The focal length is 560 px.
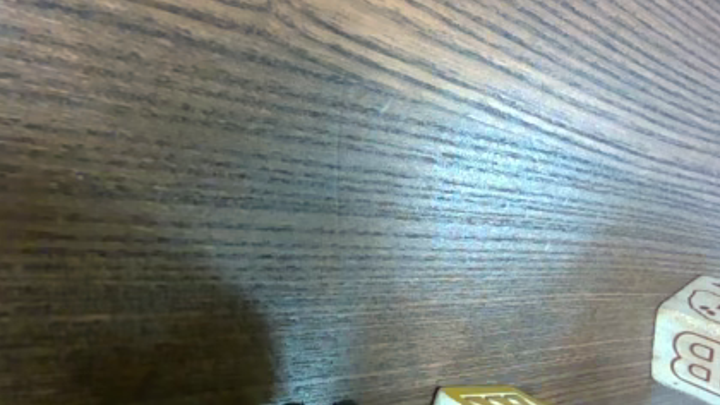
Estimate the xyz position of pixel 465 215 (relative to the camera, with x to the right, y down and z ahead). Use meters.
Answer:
(0.022, 0.003, 0.119)

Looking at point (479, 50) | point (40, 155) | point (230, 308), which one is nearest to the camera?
point (40, 155)

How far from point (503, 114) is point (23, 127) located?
0.292ft

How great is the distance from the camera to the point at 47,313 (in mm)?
73

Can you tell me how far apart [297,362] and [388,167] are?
0.130 ft

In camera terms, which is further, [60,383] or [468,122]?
[468,122]

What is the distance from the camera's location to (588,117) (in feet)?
0.453

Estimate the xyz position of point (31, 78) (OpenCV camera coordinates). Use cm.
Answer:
(-4.1, -1.5, 6.7)

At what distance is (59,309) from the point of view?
0.241 feet

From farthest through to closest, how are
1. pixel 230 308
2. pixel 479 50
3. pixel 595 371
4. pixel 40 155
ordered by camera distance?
pixel 595 371 > pixel 479 50 > pixel 230 308 > pixel 40 155

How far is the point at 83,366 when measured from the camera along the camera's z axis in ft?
0.252

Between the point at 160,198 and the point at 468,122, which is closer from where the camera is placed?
the point at 160,198

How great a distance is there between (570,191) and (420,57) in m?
0.059

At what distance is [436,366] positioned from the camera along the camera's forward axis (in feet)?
0.404

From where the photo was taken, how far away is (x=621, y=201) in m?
0.155

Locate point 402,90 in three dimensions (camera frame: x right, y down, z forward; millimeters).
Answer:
(7, -20, 102)

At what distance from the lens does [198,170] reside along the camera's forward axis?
0.268 feet

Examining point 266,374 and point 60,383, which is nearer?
point 60,383

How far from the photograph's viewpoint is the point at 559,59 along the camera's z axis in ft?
0.416

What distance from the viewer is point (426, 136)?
10.8 cm

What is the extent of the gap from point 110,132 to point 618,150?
125 millimetres

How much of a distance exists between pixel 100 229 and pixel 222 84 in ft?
0.088

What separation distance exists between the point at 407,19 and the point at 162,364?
7.1 centimetres
